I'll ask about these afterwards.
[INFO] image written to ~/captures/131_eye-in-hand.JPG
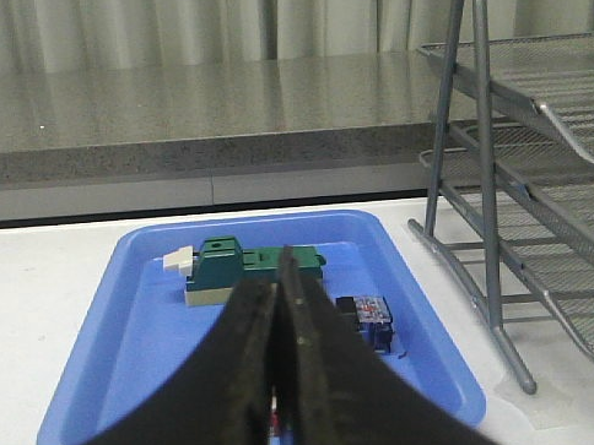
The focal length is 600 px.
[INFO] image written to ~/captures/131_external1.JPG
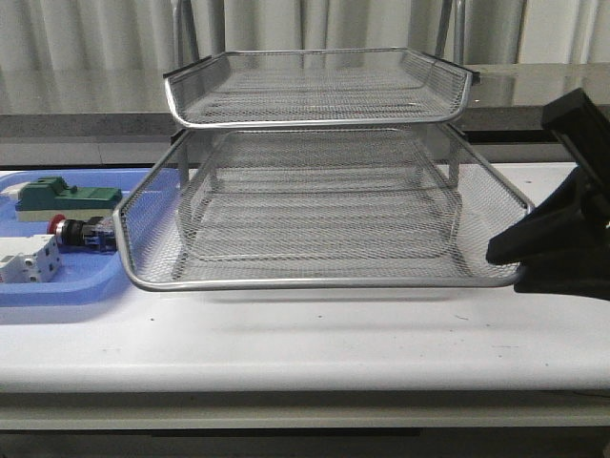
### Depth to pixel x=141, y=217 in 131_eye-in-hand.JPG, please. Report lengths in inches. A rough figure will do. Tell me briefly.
The camera is 29 inches from pixel x=141, y=217 in 131_eye-in-hand.JPG.

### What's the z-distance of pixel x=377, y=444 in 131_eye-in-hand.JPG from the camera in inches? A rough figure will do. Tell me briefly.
I'd estimate 3 inches.

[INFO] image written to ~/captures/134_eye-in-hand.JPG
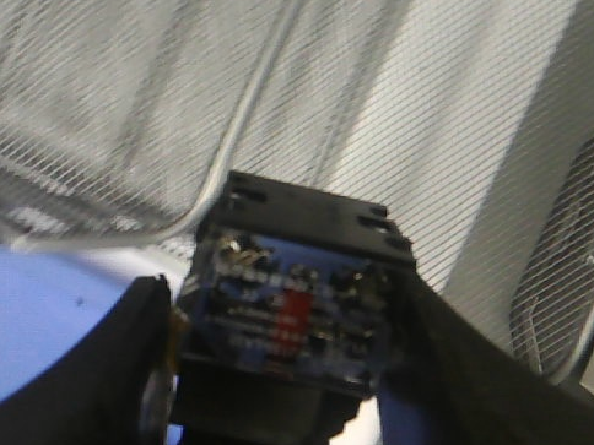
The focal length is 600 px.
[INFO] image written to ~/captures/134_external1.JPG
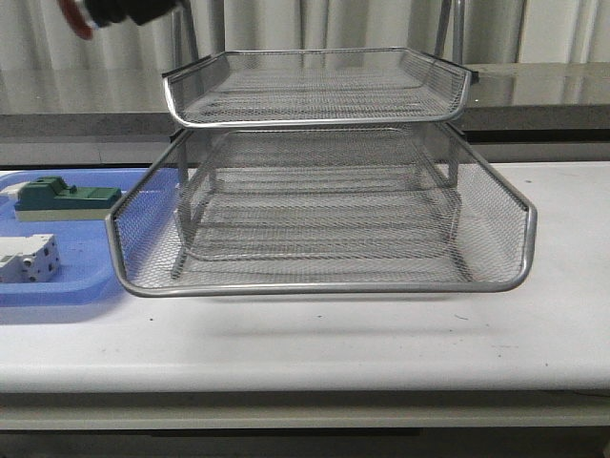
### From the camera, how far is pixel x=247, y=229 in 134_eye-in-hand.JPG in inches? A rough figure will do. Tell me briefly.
Roughly 4 inches from the viewpoint.

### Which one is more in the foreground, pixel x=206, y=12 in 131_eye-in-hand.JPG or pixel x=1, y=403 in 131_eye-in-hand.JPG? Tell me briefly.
It's pixel x=1, y=403 in 131_eye-in-hand.JPG.

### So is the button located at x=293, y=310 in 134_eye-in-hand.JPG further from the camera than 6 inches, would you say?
no

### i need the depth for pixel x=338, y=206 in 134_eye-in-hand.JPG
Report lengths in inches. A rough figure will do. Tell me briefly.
I'd say 5 inches.

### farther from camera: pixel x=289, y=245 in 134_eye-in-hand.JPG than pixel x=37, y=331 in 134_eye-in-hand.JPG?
no

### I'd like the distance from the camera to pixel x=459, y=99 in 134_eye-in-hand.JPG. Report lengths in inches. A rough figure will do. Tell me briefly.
It's roughly 14 inches from the lens.

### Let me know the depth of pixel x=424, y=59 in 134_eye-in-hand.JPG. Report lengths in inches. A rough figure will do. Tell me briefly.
14 inches from the camera.

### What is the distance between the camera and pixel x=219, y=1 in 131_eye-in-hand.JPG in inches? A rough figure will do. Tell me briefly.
The camera is 46 inches from pixel x=219, y=1 in 131_eye-in-hand.JPG.

